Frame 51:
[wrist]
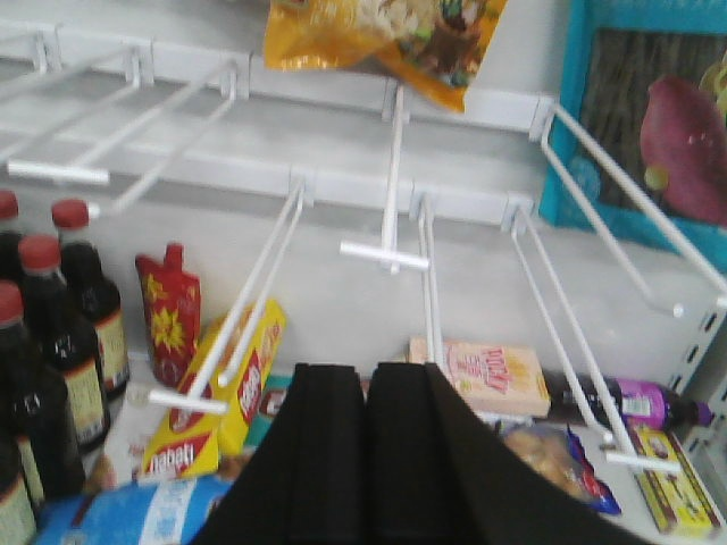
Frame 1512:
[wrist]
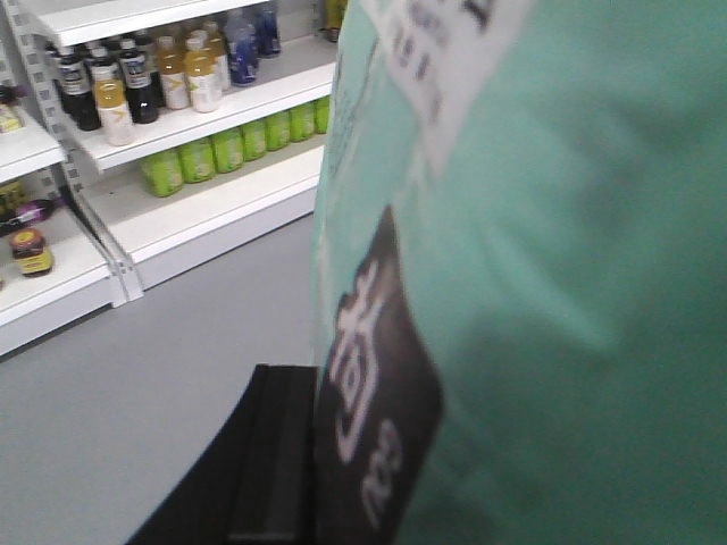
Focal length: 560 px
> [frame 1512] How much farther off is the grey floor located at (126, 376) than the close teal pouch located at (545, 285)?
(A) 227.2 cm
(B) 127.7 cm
(B)
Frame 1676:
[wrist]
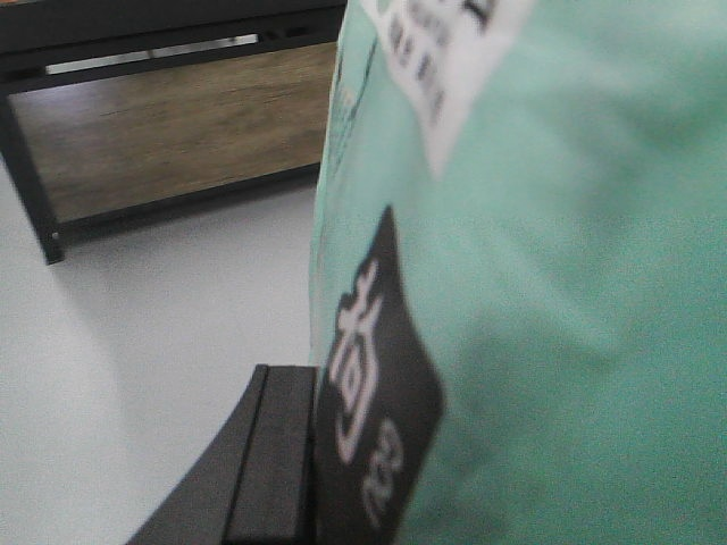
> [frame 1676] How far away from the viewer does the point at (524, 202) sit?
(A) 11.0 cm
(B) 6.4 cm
(B)
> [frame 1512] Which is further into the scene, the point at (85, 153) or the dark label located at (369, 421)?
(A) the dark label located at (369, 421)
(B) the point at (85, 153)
(B)
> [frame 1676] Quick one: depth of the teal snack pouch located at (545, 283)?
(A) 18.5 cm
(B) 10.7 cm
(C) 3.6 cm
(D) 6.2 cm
(D)
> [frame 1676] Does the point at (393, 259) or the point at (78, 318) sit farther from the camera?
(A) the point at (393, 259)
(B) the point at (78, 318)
(B)
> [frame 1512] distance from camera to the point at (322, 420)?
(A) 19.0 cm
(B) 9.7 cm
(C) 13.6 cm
(B)
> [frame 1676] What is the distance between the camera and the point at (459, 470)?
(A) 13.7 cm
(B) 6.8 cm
(B)
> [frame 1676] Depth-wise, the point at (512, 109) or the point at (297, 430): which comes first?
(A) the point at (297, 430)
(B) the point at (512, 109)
(B)
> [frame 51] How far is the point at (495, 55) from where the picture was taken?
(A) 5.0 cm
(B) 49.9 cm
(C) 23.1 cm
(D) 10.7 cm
(B)
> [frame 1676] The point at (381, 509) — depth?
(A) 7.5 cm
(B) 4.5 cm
(A)
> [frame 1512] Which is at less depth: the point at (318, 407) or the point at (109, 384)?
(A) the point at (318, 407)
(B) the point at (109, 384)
(A)
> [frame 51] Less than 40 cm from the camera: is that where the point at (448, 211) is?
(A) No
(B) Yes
(A)
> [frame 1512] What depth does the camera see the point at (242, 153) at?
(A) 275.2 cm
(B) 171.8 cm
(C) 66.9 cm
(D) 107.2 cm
(B)
